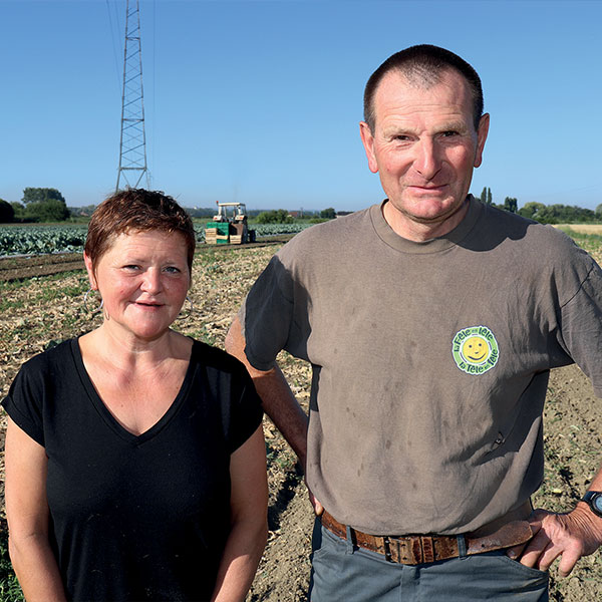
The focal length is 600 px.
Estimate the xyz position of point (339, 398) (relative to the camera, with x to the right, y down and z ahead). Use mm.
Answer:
(150, 379, 2309)

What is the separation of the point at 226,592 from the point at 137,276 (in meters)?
1.17

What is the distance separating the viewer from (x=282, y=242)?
42812mm

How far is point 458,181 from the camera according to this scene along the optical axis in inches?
86.4

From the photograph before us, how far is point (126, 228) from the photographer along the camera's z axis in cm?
202

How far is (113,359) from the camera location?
2119 millimetres

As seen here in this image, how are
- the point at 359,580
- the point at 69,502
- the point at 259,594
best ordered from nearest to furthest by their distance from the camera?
the point at 69,502, the point at 359,580, the point at 259,594

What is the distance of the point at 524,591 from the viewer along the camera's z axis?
229 centimetres

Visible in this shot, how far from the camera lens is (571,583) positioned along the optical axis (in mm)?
4051

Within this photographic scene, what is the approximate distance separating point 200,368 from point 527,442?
4.13 feet

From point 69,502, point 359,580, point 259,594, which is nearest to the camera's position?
point 69,502

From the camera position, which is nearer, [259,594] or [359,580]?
[359,580]

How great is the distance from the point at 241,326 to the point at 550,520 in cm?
149

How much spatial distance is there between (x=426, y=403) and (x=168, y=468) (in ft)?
3.08

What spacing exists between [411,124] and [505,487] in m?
1.38

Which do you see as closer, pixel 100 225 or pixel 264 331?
pixel 100 225

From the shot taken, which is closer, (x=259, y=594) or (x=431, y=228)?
(x=431, y=228)

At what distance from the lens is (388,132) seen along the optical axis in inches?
88.0

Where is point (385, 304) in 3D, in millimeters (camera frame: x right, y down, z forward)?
(320, 13, 2246)

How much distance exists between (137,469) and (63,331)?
32.5 feet

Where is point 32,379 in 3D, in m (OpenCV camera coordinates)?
(-0.89, 0.26, 1.97)

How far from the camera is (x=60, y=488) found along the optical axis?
1.96 m

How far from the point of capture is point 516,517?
227 cm
